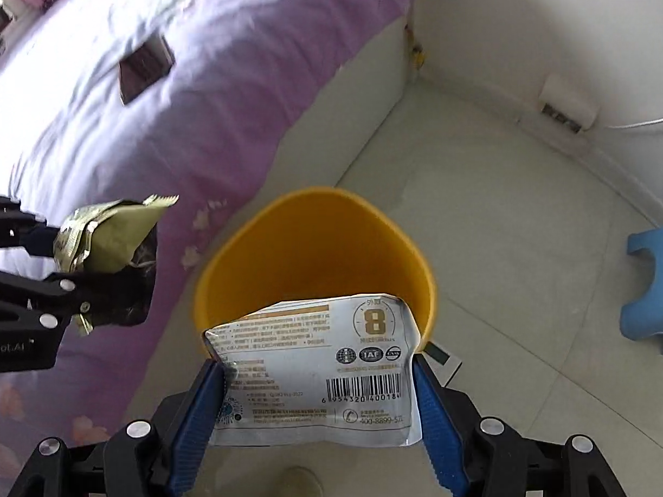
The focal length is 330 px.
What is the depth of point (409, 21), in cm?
56.4
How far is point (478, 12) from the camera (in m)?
0.481
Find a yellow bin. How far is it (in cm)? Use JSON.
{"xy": [319, 241], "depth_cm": 44.3}
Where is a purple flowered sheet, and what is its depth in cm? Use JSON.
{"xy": [258, 9], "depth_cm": 28.0}
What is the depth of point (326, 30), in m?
0.332
